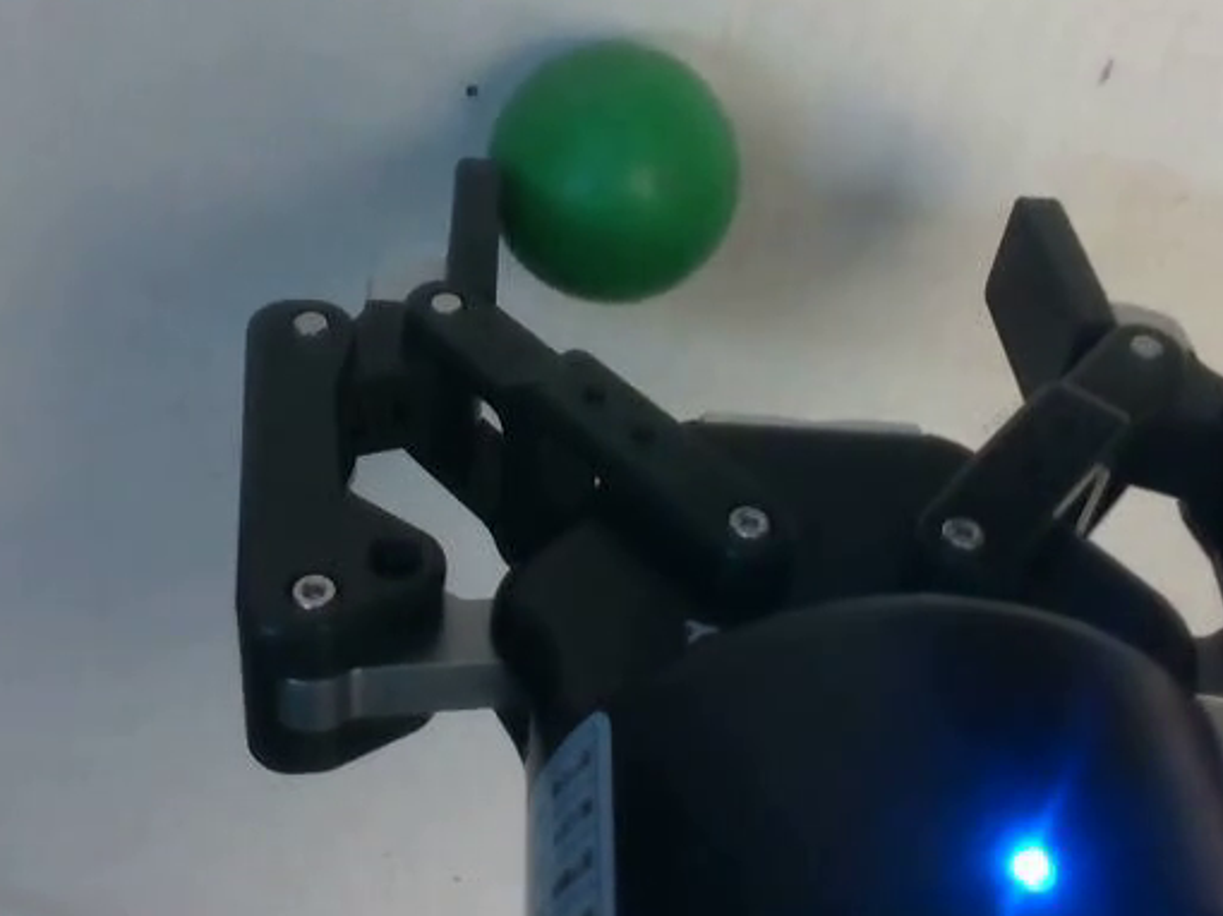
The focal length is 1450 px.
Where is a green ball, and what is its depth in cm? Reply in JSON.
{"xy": [617, 169], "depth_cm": 23.0}
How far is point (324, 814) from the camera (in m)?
0.434
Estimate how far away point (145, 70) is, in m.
0.264
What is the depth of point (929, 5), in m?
0.254
